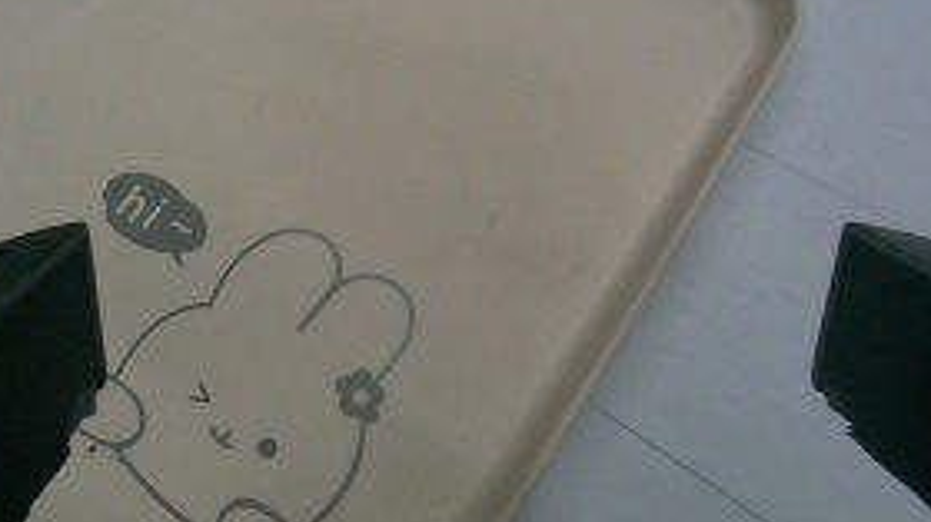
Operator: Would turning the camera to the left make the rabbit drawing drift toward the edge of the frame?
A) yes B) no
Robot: B
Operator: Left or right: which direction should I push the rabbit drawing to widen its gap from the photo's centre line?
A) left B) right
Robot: A
